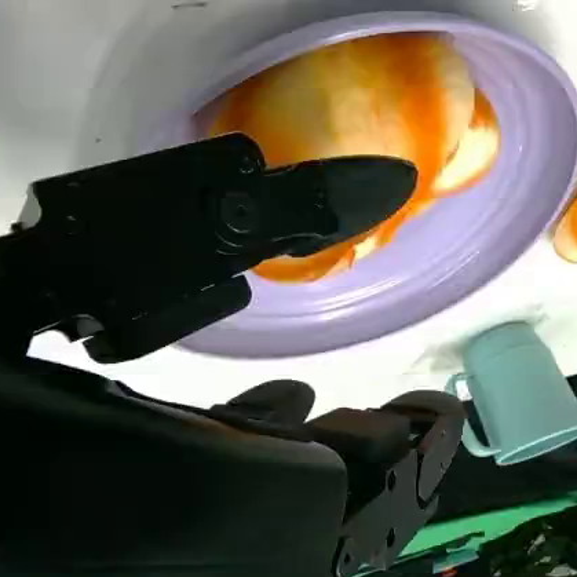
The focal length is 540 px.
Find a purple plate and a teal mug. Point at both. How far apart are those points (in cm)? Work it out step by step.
Purple plate: at (473, 234), depth ≈ 28.0 cm
Teal mug: at (530, 413), depth ≈ 39.9 cm
Difference in the image plane ≈ 13.0 cm
Depth difference = 39.9 - 28.0 = 11.9 cm
Straight-line distance = √(difference in the image plane² + depth difference²) = √(13.0² + 11.9²) = 17.6 cm
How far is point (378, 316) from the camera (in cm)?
30.9
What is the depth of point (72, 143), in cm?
17.0
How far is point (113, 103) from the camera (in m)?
0.16
